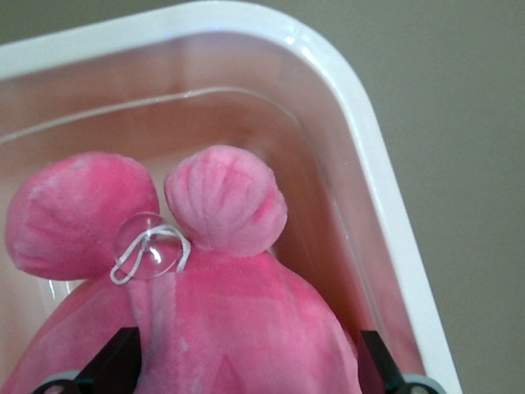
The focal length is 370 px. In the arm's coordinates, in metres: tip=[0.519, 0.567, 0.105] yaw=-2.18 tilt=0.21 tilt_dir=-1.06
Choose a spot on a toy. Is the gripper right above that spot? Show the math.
Toy: at (248, 367)
Going straight down, the gripper lands at: (253, 339)
Gap right in the image ≈ -0.003 m
Gap up in the image ≈ -0.006 m
Image right, in the arm's axes = (cos(yaw), sin(yaw)) = (cos(-2.18), sin(-2.18)) = (-0.572, -0.820)
Image up, in the arm's axes = (-sin(yaw), cos(yaw)) = (0.820, -0.572)
Move = gap right * image right + gap up * image up = -0.003 * (-0.572, -0.820) + (-0.006) * (0.820, -0.572) = (-0.003, 0.006) m
Goal = tip + move = (0.519, 0.567) + (-0.003, 0.006) = (0.516, 0.573) m
Length of the move = sqrt((-0.003)^2 + 0.006^2) = 0.007 m
Lined up (within 0.02 m)? 0.007 < 0.02, so yes
